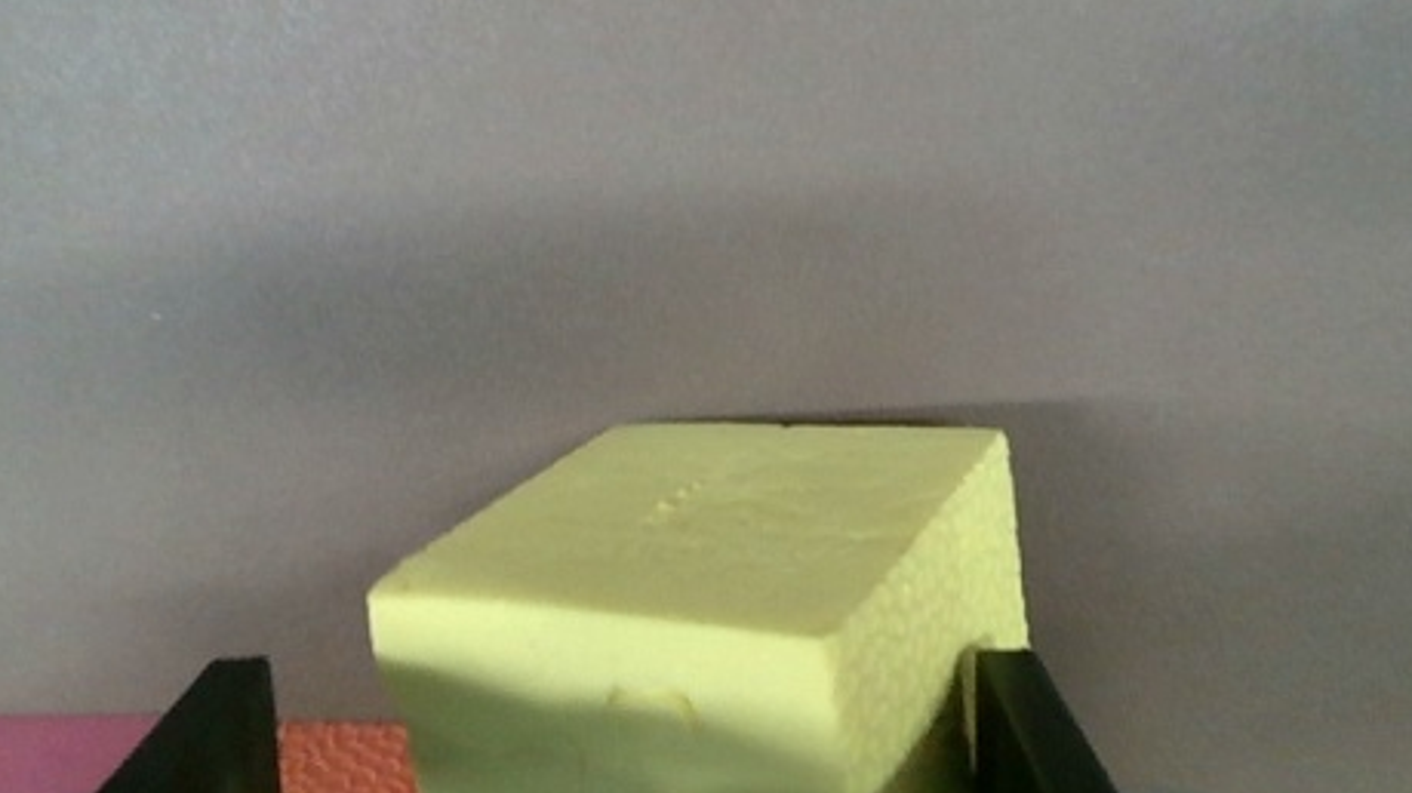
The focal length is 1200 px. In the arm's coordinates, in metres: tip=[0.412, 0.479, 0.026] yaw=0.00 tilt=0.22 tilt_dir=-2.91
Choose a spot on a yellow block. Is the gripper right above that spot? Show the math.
Yellow block: at (718, 677)
Going straight down, the gripper lands at: (630, 668)
Error right in the picture ≈ 0.020 m
Error up in the picture ≈ 0.021 m
Picture right, in the arm's axes = (cos(yaw), sin(yaw)) = (cos(0.00), sin(0.00)) = (1.000, 0.000)
Picture up, in the arm's axes = (-sin(yaw), cos(yaw)) = (0.000, 1.000)
Move = error right * picture right + error up * picture up = 0.020 * (1.000, 0.000) + 0.021 * (0.000, 1.000) = (0.020, 0.021) m
Goal = tip + move = (0.412, 0.479) + (0.020, 0.021) = (0.432, 0.500) m
Distance to move = sqrt(0.020^2 + 0.021^2) = 0.029 m
Lined up (within 0.02 m)? 0.029 >= 0.02, so no
